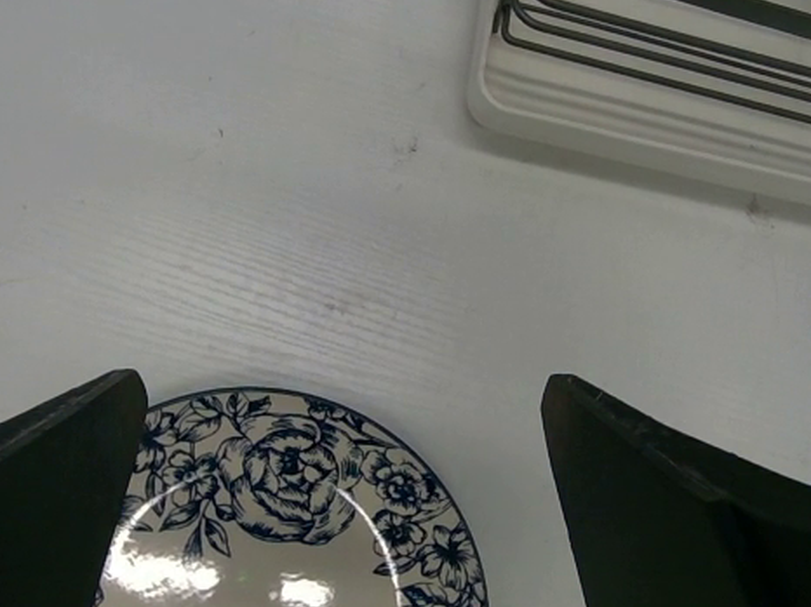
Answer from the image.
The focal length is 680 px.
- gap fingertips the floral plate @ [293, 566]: 19.0 centimeters
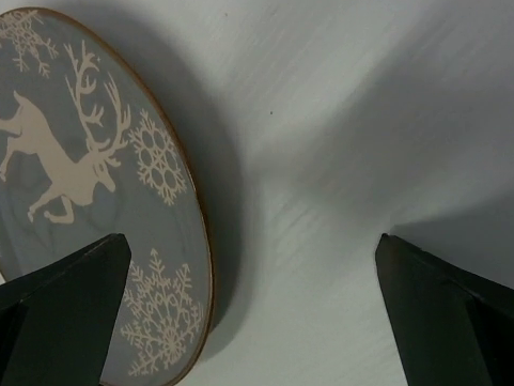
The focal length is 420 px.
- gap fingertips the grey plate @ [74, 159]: 12.7 centimeters
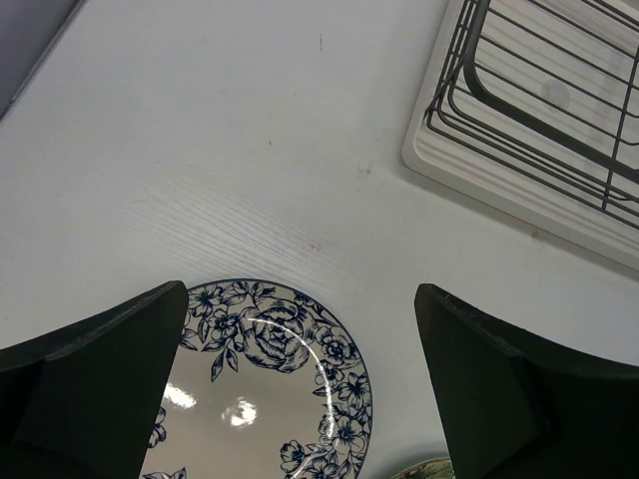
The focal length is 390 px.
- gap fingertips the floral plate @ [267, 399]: 20.6 centimeters
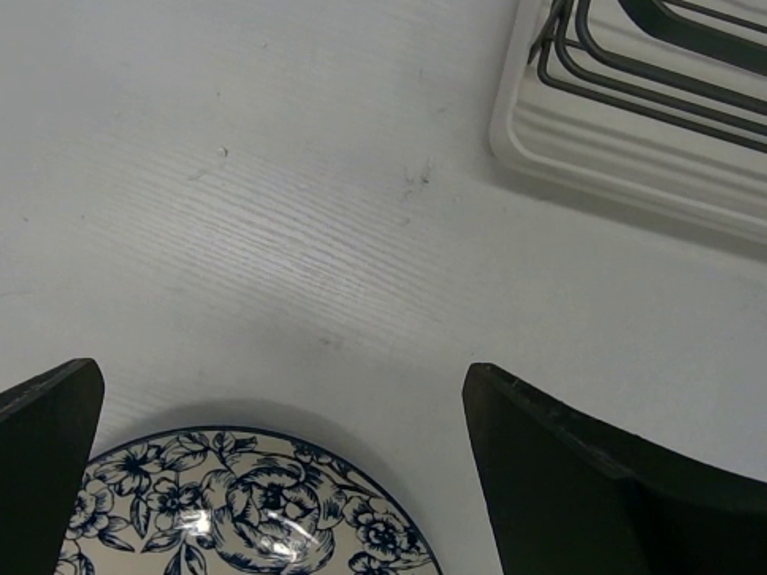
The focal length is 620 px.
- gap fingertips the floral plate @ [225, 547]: 16.6 centimeters
